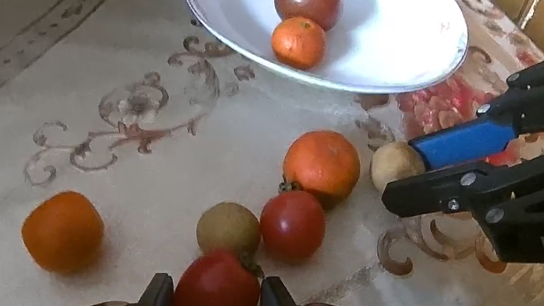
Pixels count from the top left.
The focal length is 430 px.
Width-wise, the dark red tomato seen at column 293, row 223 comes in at 2.7 centimetres.
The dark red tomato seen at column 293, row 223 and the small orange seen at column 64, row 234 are 9.0 centimetres apart.
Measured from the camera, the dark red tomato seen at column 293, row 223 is 16.9 centimetres away.
